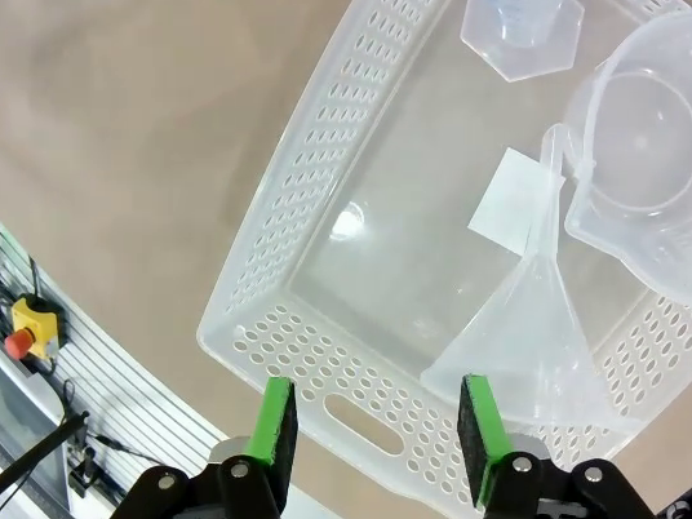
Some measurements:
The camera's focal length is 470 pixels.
1. Depth reading at the point at (x=190, y=442)?
The range from the camera to the point at (x=190, y=442) is 62.6 cm.
2. Looking at this photo, what's the depth of the point at (x=656, y=194)?
The point at (x=656, y=194) sits 21.6 cm from the camera.
3. How far back from the lens is the point at (x=233, y=261)?
The distance from the camera to the point at (x=233, y=261) is 22.7 cm.
4. the point at (x=498, y=212) vs the point at (x=69, y=477), which is further away
Ranking the point at (x=498, y=212) and the point at (x=69, y=477) by depth, the farther comes out as the point at (x=69, y=477).
5. The point at (x=251, y=325): less than 50 cm from camera? Yes or no?
Yes
